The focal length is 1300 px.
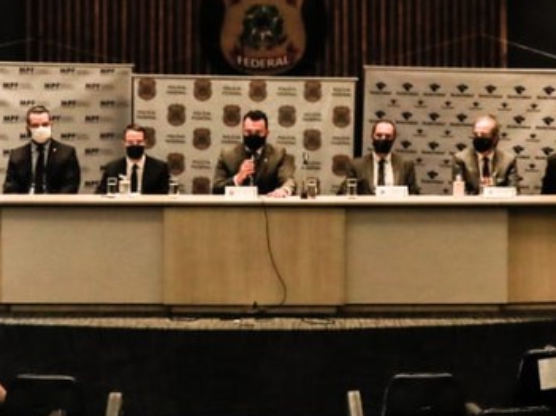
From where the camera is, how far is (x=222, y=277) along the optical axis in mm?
7770

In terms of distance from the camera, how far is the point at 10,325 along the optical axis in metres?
7.66

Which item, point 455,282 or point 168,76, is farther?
point 168,76

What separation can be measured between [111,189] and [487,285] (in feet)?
7.91

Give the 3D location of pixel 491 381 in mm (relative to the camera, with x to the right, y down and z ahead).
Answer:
(1246, 1008, 7725)

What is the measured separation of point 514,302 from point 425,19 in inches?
216

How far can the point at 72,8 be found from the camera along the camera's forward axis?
1283 cm

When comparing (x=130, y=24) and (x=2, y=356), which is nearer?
(x=2, y=356)

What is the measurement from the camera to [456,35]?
1285 centimetres

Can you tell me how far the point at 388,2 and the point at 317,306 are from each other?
5.77 m

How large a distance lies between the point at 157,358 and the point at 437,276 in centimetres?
173

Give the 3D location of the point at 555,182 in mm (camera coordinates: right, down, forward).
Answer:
(1937, -181, 9133)

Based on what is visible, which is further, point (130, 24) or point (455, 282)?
point (130, 24)

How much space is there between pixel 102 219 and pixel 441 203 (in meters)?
2.01

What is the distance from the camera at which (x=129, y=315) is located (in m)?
7.84

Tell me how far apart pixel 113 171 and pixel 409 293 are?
116 inches

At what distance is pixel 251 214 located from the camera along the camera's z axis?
7740 mm

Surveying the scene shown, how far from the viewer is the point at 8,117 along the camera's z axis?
11.7m

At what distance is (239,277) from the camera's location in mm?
7779

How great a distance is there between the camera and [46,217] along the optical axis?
306 inches

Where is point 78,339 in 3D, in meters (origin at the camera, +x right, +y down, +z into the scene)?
(-1.15, 0.75, 7.61)
